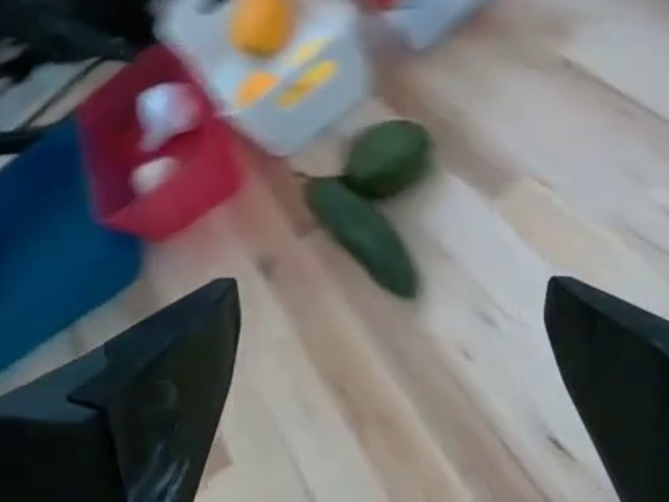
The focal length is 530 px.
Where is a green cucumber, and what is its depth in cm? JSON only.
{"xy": [358, 226], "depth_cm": 39.6}
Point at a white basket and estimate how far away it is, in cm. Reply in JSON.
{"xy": [284, 119], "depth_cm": 45.5}
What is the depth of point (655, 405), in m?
0.074
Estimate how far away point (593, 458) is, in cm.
29.6
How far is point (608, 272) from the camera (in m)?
0.338
